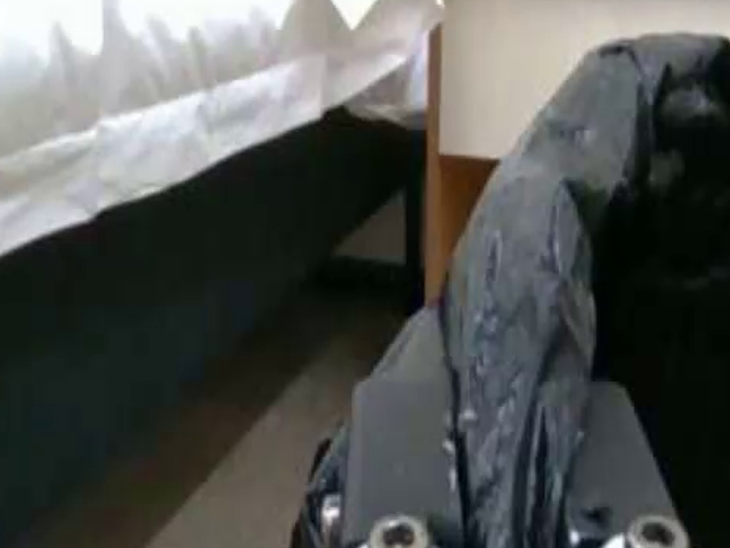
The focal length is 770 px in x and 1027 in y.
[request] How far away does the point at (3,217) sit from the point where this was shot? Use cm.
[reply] 38.3 centimeters
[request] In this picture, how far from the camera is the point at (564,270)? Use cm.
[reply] 11.5 centimeters
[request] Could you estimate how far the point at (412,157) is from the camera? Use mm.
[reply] 1109 millimeters
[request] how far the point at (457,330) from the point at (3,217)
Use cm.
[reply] 32.5 centimeters
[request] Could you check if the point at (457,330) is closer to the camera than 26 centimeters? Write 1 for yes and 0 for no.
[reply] 1
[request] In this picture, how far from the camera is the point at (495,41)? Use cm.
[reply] 78.7 centimeters
